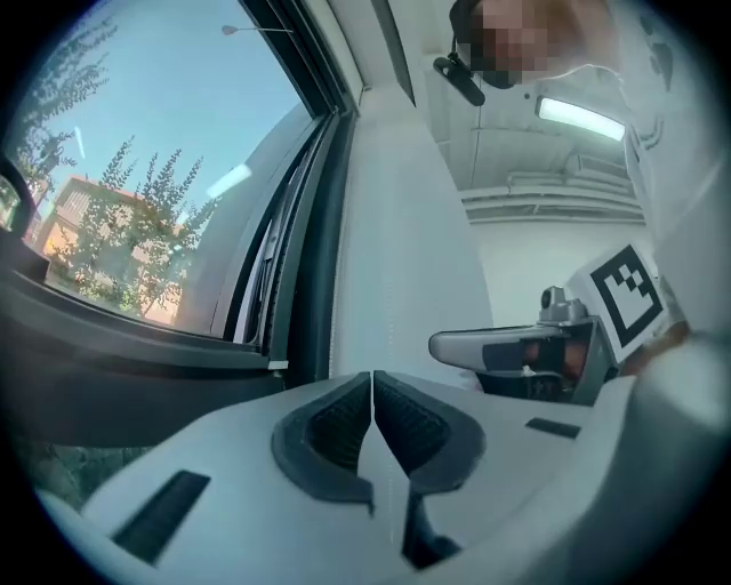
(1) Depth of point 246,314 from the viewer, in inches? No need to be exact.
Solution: 11 inches
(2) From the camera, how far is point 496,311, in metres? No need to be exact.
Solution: 1.40 metres
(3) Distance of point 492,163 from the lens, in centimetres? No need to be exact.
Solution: 132 centimetres
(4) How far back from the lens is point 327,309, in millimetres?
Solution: 247 millimetres
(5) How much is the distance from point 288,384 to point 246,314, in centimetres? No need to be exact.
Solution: 15 centimetres
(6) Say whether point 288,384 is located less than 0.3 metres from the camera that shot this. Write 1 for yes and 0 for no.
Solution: 1
